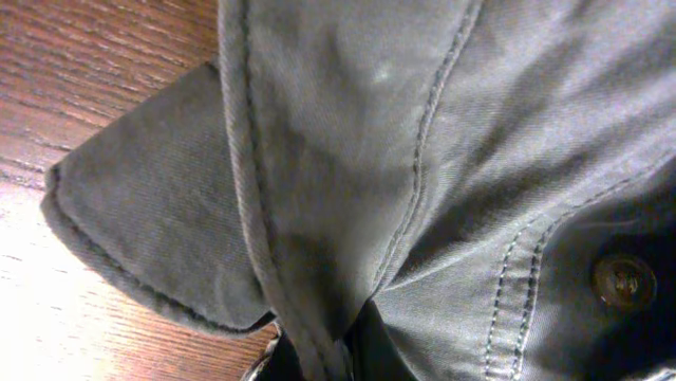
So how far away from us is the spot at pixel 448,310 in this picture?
about 11.3 centimetres
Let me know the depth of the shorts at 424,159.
about 10.0 centimetres
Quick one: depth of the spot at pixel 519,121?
about 10.1 centimetres
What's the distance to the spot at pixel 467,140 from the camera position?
about 10.1 centimetres
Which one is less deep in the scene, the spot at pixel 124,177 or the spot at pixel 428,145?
the spot at pixel 124,177
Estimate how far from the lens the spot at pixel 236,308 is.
about 8.4 centimetres
